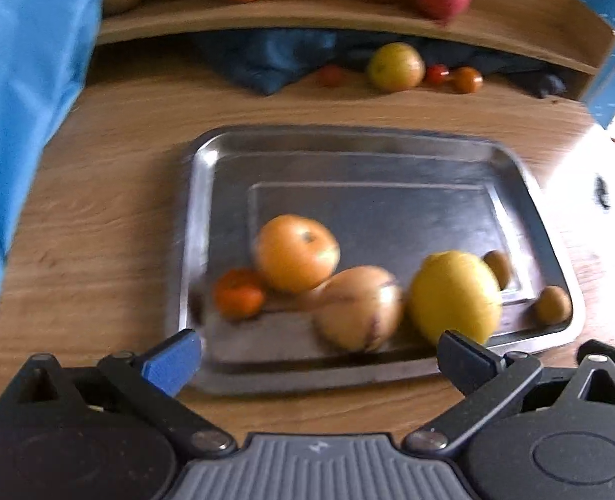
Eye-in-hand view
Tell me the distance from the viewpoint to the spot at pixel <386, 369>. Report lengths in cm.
That's 20.3 centimetres.
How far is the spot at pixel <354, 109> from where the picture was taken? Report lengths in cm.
Approximately 33.4 centimetres.
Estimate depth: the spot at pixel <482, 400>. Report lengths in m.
It's 0.071 metres away.
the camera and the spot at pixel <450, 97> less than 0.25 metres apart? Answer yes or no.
no
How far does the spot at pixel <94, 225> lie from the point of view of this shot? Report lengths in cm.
It's roughly 24.5 centimetres from the lens.
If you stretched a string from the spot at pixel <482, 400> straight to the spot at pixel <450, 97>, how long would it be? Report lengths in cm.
Somewhere around 37.7 centimetres.
